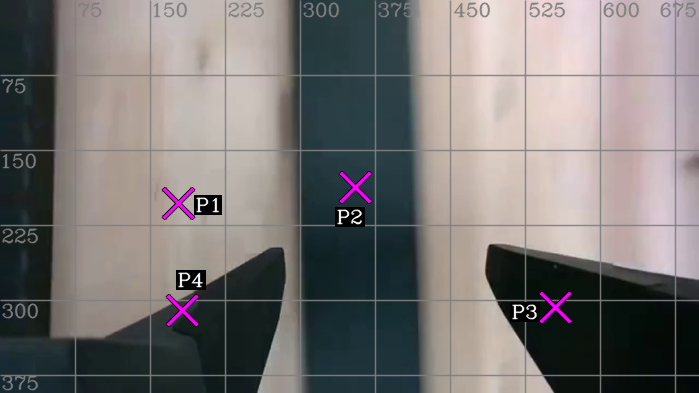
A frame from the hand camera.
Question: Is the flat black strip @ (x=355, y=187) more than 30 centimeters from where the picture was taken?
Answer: Nope

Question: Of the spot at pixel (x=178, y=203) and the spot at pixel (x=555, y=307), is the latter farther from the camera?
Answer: Nope

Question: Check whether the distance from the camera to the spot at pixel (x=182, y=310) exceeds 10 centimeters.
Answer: Nope

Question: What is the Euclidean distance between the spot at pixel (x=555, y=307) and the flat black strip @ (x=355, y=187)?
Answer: 8.6 centimeters

